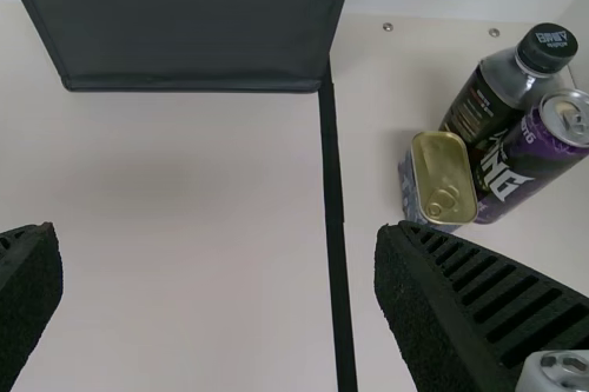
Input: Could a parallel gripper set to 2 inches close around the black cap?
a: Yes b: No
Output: a
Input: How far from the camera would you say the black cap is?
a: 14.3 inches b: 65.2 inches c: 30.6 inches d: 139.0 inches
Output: a
